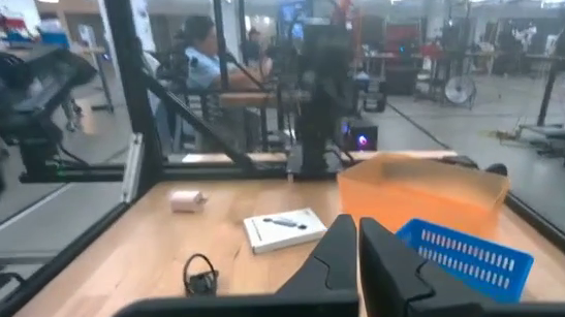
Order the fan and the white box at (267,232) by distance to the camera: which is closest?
white box
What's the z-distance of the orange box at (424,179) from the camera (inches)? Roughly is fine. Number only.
27
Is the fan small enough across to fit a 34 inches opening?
Yes
